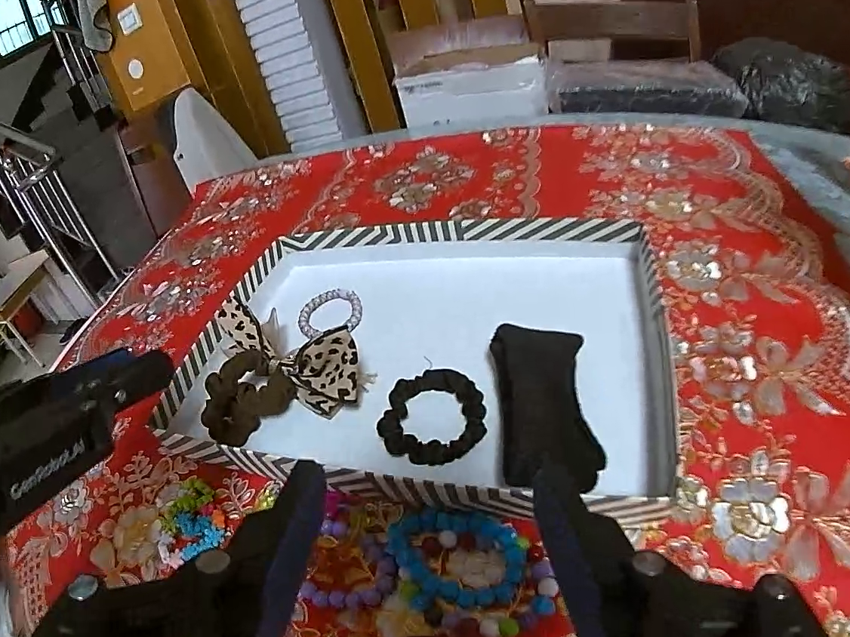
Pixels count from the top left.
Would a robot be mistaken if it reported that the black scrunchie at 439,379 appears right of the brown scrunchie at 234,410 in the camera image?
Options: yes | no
no
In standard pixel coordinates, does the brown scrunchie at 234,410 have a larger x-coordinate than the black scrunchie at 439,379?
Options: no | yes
no
